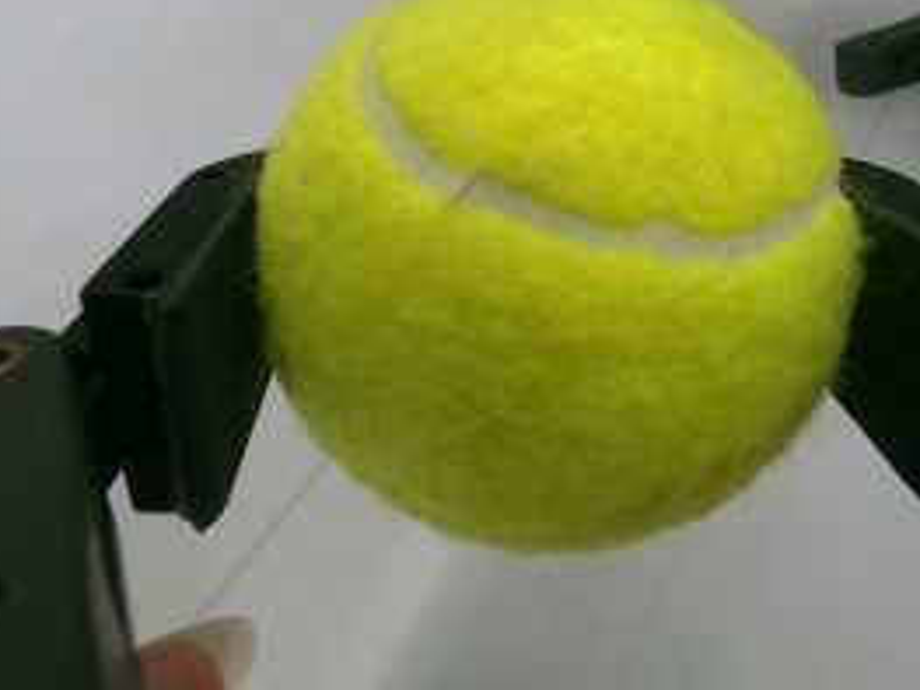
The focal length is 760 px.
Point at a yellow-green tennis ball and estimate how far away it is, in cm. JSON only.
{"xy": [557, 232], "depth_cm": 6.9}
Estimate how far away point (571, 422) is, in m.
0.072
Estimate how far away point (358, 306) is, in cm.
7.6
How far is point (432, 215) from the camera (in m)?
0.071
